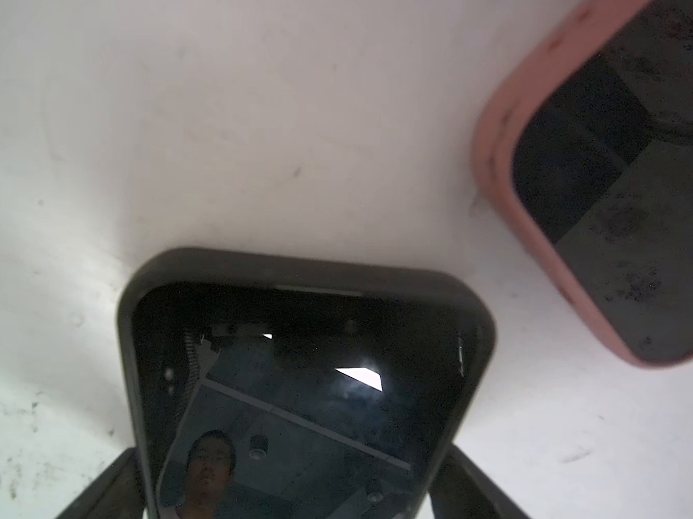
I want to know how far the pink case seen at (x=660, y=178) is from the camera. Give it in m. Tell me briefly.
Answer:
The pink case seen at (x=660, y=178) sits 0.068 meters from the camera.
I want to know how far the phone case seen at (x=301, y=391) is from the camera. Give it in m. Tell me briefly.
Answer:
The phone case seen at (x=301, y=391) sits 0.077 meters from the camera.
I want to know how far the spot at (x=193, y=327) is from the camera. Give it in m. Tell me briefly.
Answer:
The spot at (x=193, y=327) sits 0.064 meters from the camera.
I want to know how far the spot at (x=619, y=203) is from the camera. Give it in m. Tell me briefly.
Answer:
The spot at (x=619, y=203) sits 0.069 meters from the camera.
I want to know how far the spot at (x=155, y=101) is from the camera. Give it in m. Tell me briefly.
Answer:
The spot at (x=155, y=101) sits 0.054 meters from the camera.
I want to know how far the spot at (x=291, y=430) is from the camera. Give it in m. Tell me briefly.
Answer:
The spot at (x=291, y=430) sits 0.082 meters from the camera.
